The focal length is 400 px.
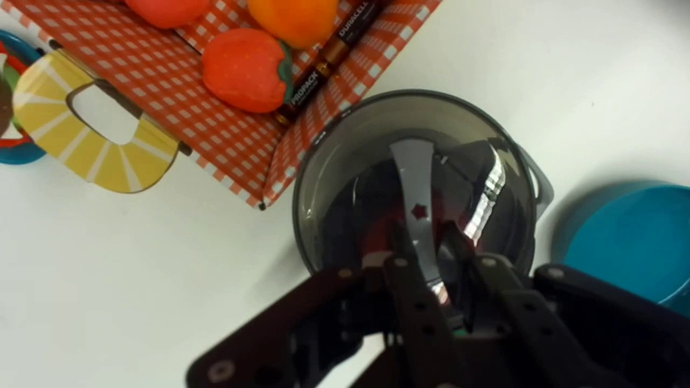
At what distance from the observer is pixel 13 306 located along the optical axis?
0.343m

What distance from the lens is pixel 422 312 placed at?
9.5 centimetres

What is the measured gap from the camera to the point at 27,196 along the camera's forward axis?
0.312 metres

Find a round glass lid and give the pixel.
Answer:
[345, 184]

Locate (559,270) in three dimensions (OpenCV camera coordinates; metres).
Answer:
(0.064, 0.023, 0.119)

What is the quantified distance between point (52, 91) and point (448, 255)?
0.622 feet

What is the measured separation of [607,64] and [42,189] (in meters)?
0.418

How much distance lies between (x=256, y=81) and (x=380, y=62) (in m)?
0.078

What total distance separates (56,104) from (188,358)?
0.242 metres

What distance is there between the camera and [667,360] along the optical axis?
0.305ft

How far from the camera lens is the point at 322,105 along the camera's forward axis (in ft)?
0.700

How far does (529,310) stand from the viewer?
0.096 metres

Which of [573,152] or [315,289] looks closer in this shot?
[315,289]

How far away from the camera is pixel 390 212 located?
0.171 meters

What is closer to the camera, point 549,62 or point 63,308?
point 549,62

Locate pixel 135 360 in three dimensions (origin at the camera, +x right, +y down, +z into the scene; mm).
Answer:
(-186, 145, 347)

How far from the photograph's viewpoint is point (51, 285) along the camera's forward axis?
333mm

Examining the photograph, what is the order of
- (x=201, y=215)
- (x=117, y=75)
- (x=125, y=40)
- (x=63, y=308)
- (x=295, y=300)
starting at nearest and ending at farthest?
(x=295, y=300)
(x=117, y=75)
(x=125, y=40)
(x=201, y=215)
(x=63, y=308)

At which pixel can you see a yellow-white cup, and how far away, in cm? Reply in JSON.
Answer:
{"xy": [87, 119], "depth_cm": 19.7}
